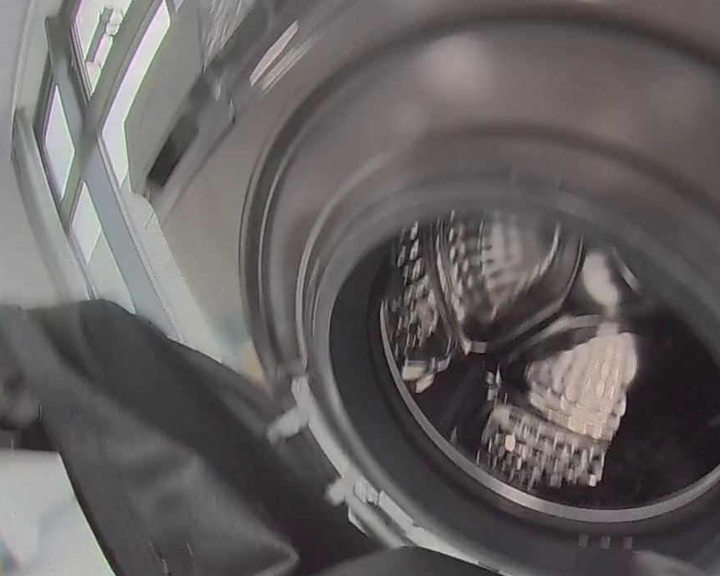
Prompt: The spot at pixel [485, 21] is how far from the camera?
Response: 15.4 centimeters

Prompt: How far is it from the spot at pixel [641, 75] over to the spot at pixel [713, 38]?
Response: 2.9 centimeters

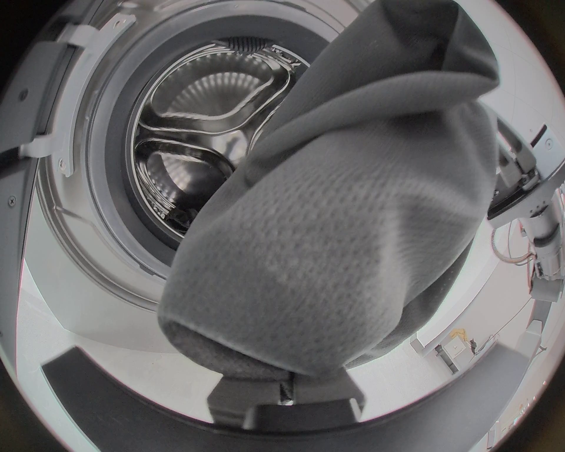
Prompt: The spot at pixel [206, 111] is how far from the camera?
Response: 27.6 centimeters

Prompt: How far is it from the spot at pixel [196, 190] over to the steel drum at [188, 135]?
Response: 15.0 centimeters

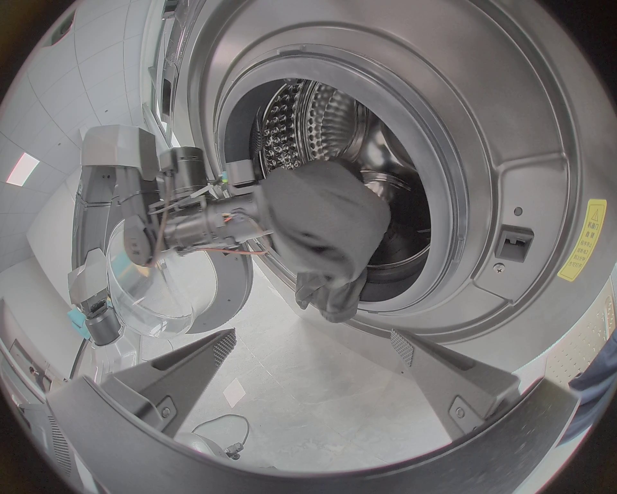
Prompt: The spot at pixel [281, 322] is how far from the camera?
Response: 54.2 centimeters

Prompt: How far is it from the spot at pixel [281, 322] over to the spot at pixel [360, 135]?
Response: 59.2 centimeters

